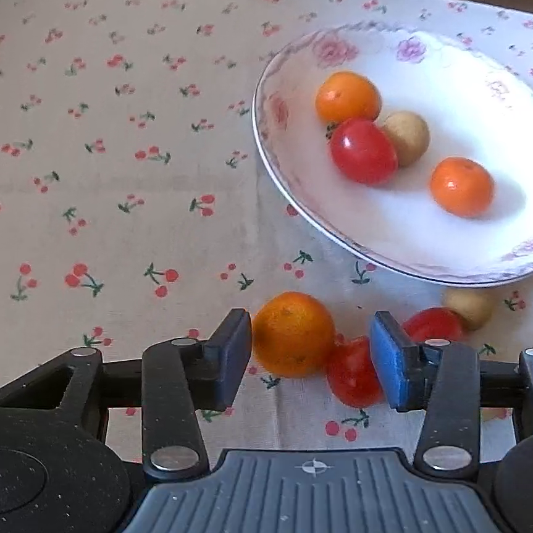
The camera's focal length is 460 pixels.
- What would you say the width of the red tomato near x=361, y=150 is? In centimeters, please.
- Approximately 3.6cm
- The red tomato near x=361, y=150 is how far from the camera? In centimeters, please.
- Approximately 22.5cm
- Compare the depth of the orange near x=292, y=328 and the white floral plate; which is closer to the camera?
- The orange
